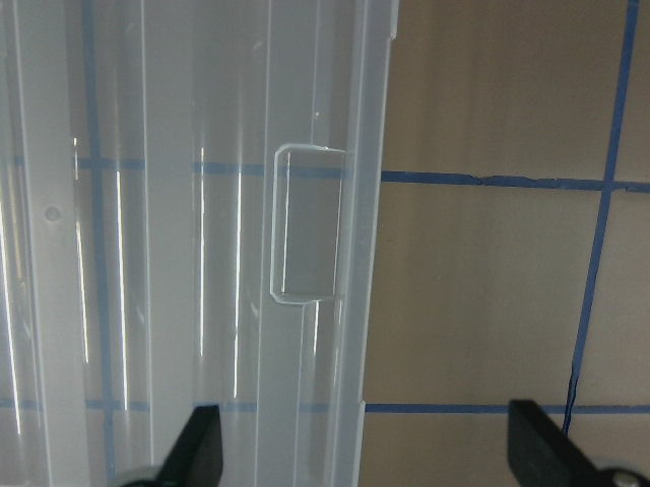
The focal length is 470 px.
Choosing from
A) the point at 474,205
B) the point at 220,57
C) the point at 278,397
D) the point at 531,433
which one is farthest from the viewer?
the point at 278,397

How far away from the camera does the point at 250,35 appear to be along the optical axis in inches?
15.95

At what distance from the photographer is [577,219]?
0.458m

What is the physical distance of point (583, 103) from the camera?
434mm

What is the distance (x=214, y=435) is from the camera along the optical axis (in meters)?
0.138

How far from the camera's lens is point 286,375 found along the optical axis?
0.477 m

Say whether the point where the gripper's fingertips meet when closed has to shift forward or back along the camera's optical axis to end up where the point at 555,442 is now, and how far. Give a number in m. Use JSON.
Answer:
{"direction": "back", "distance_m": 0.042}

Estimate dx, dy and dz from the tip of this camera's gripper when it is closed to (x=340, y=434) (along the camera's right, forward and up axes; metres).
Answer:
(-0.003, 0.137, -0.063)

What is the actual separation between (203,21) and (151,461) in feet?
1.416

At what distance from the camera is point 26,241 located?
43.2cm

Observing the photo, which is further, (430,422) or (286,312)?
(430,422)

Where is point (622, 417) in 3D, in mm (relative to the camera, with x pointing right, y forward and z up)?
(320, 510, -189)

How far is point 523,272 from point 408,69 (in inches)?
8.85

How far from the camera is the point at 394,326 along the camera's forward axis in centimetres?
47.2

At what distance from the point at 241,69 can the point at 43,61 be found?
0.168m

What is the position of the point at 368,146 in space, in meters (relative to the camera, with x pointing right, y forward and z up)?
(0.021, 0.238, 0.049)

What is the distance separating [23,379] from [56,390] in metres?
0.032

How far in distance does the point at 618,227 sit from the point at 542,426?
0.411 metres

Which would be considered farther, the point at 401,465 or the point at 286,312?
the point at 401,465

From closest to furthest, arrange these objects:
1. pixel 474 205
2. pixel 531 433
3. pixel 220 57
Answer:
pixel 531 433, pixel 220 57, pixel 474 205

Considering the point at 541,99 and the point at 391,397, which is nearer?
the point at 541,99

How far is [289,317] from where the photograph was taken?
1.521ft

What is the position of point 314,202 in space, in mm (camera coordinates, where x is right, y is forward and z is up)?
(-12, 440, 38)

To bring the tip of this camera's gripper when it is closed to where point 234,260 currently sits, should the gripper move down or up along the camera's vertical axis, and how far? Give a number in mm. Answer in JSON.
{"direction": "up", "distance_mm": 42}

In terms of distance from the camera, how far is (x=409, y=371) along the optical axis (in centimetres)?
48.4

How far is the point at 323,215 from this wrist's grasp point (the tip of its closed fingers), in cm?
29.6

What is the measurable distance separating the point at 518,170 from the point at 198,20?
12.45 inches
